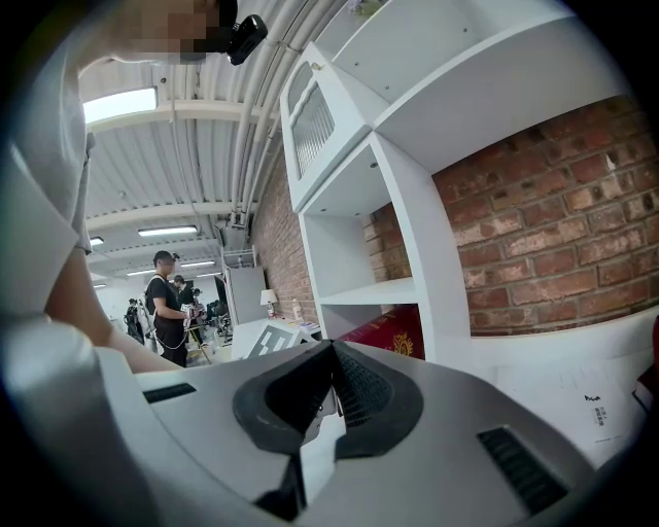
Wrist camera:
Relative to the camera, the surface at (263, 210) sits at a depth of 7 ft.
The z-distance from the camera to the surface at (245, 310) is 7 ft.
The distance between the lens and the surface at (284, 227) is 5 ft.
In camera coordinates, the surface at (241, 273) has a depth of 7 ft.
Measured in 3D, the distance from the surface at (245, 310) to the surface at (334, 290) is 7 ft.
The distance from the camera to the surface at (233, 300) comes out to 6 ft.
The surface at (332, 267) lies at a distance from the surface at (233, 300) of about 7 ft.
